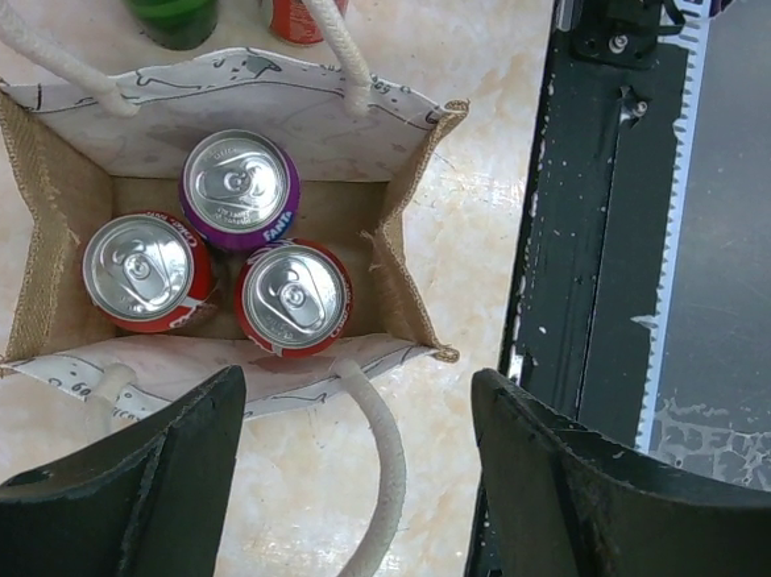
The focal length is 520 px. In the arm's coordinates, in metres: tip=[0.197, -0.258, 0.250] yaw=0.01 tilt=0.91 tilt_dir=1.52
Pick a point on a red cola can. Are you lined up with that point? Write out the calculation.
Red cola can: at (294, 290)
Where the gripper would land if lowered straight down: (347, 364)
Error right in the picture ~ -0.026 m
Error up in the picture ~ 0.037 m
Picture right, in the arm's axes = (cos(yaw), sin(yaw)) = (cos(0.01), sin(0.01)) = (1.000, 0.010)
Picture up, in the arm's axes = (-sin(yaw), cos(yaw)) = (-0.010, 1.000)
Move = error right * picture right + error up * picture up = -0.026 * (1.000, 0.010) + 0.037 * (-0.010, 1.000) = (-0.026, 0.037) m
Target = tip + move = (0.197, -0.258) + (-0.026, 0.037) = (0.171, -0.221) m
Length of the move = sqrt((-0.026)**2 + 0.037**2) = 0.045 m
Lined up (within 0.02 m)? 0.045 >= 0.02, so no
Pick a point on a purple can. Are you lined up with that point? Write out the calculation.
Purple can: at (239, 183)
Where the gripper would land if lowered straight down: (347, 364)
Error right in the picture ~ -0.054 m
Error up in the picture ~ 0.092 m
Picture right, in the arm's axes = (cos(yaw), sin(yaw)) = (cos(0.01), sin(0.01)) = (1.000, 0.010)
Picture up, in the arm's axes = (-sin(yaw), cos(yaw)) = (-0.010, 1.000)
Move = error right * picture right + error up * picture up = -0.054 * (1.000, 0.010) + 0.092 * (-0.010, 1.000) = (-0.055, 0.091) m
Target = tip + move = (0.197, -0.258) + (-0.055, 0.091) = (0.142, -0.167) m
Length of the move = sqrt((-0.055)**2 + 0.091**2) = 0.106 m
Lined up (within 0.02 m)? 0.106 >= 0.02, so no
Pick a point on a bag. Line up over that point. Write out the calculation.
Bag: at (99, 144)
Where the gripper would land if lowered straight down: (347, 364)
Error right in the picture ~ -0.137 m
Error up in the picture ~ 0.121 m
Picture right, in the arm's axes = (cos(yaw), sin(yaw)) = (cos(0.01), sin(0.01)) = (1.000, 0.010)
Picture up, in the arm's axes = (-sin(yaw), cos(yaw)) = (-0.010, 1.000)
Move = error right * picture right + error up * picture up = -0.137 * (1.000, 0.010) + 0.121 * (-0.010, 1.000) = (-0.138, 0.120) m
Target = tip + move = (0.197, -0.258) + (-0.138, 0.120) = (0.059, -0.138) m
Length of the move = sqrt((-0.138)**2 + 0.120**2) = 0.183 m
Already lined up (within 0.02 m)? 0.183 >= 0.02, so no
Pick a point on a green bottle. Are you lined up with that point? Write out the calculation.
Green bottle: at (178, 25)
Where the gripper would land if lowered straight down: (347, 364)
Error right in the picture ~ -0.108 m
Error up in the picture ~ 0.220 m
Picture right, in the arm's axes = (cos(yaw), sin(yaw)) = (cos(0.01), sin(0.01)) = (1.000, 0.010)
Picture up, in the arm's axes = (-sin(yaw), cos(yaw)) = (-0.010, 1.000)
Move = error right * picture right + error up * picture up = -0.108 * (1.000, 0.010) + 0.220 * (-0.010, 1.000) = (-0.110, 0.219) m
Target = tip + move = (0.197, -0.258) + (-0.110, 0.219) = (0.087, -0.039) m
Length of the move = sqrt((-0.110)**2 + 0.219**2) = 0.245 m
Lined up (within 0.02 m)? 0.245 >= 0.02, so no
